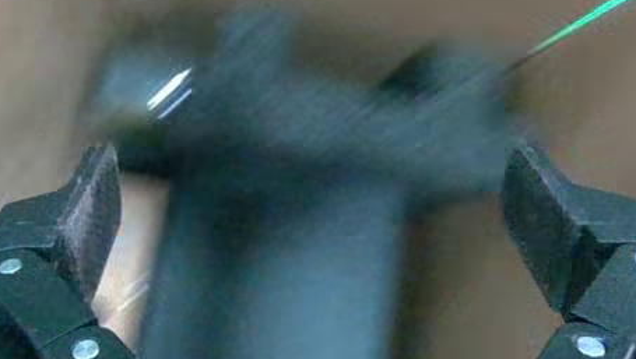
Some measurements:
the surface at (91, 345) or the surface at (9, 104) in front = the surface at (91, 345)
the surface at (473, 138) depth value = 0.374 m
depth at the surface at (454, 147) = 0.374 m
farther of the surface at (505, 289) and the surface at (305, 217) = the surface at (305, 217)
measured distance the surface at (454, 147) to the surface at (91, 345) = 0.311 m
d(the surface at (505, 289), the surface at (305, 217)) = 0.149 m
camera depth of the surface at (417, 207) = 0.483 m
